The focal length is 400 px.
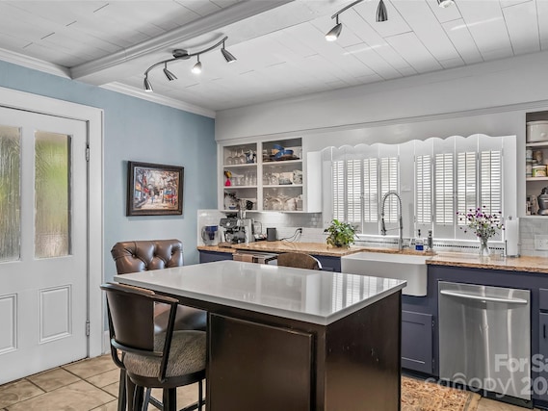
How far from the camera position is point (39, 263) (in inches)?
130

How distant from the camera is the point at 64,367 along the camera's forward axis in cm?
344

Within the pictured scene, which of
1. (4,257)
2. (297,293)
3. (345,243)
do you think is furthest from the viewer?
(345,243)

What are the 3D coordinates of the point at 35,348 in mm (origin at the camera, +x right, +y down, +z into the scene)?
(-1918, 1154, 3286)

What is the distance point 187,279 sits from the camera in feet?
6.59

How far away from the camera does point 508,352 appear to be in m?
2.77

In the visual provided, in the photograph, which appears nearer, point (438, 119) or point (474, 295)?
point (474, 295)

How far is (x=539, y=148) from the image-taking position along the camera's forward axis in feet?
10.6

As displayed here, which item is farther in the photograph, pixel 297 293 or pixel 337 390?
pixel 297 293

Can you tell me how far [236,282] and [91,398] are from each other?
5.92ft

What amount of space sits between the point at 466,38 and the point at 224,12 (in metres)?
1.68

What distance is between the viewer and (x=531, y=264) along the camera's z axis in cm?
279

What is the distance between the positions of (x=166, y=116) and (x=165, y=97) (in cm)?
20

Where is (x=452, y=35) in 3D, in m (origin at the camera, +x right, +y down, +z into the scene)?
(1.23, -1.17, 2.73)

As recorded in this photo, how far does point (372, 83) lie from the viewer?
3.78 m

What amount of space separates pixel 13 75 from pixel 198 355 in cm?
275

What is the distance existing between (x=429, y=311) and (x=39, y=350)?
3.13 metres

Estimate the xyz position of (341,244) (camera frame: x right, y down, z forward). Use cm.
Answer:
(68, 39, 400)

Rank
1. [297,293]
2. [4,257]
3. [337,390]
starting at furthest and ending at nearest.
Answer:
[4,257]
[297,293]
[337,390]

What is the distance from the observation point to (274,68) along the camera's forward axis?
3.43m

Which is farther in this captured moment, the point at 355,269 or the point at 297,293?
the point at 355,269

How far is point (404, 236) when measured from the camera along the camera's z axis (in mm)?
3883

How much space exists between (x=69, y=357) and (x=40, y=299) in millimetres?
589
